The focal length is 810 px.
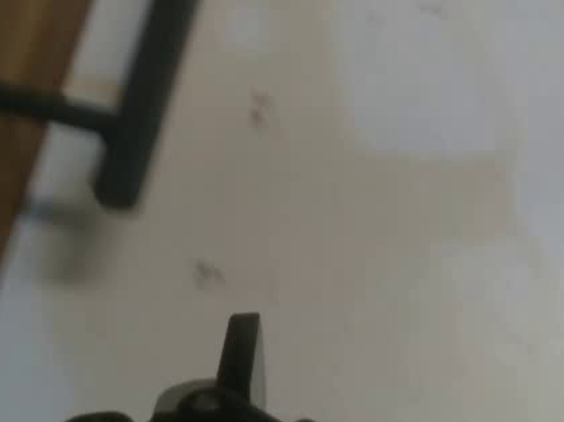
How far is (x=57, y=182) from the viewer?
1.103ft

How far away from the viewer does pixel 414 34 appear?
1.196 ft

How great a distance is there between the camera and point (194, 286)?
0.32 metres

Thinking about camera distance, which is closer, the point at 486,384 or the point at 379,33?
the point at 486,384

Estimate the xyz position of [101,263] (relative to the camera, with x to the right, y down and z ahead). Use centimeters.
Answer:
(-7.1, 2.1, 32.5)

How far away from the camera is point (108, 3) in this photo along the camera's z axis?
1.199ft

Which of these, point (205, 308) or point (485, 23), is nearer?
point (205, 308)

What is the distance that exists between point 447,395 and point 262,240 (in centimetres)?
9.3

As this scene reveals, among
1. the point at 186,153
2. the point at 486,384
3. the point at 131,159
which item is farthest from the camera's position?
the point at 186,153

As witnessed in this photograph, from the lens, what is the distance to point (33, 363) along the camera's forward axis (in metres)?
0.31

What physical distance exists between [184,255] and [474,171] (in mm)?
126

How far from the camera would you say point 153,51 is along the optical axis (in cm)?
25.0

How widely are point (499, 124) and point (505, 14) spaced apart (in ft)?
0.18

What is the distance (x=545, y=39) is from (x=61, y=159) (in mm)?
218

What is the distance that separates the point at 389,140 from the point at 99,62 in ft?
0.43

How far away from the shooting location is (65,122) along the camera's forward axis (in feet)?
0.84

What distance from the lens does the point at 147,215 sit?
0.33 meters

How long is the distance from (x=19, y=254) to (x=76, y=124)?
9.0 cm

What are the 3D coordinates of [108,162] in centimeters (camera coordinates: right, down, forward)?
(-5.2, -1.5, 24.4)

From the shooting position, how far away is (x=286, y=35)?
363 millimetres

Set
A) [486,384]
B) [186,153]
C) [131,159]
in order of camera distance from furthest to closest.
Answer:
[186,153] → [486,384] → [131,159]

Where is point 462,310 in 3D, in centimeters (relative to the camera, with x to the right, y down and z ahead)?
(7.1, 3.9, 32.1)

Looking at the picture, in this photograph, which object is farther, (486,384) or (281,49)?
(281,49)
